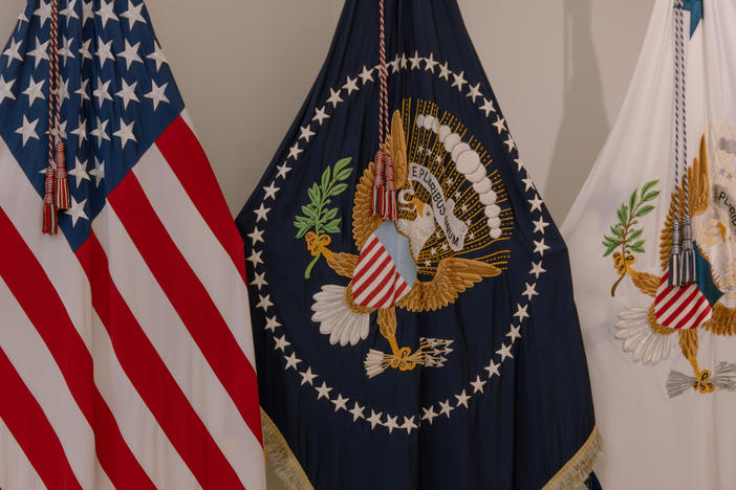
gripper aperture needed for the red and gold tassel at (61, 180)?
roughly 0.1 feet
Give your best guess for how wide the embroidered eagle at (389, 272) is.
2.0 feet
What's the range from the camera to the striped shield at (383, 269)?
It's about 7.9 feet away.
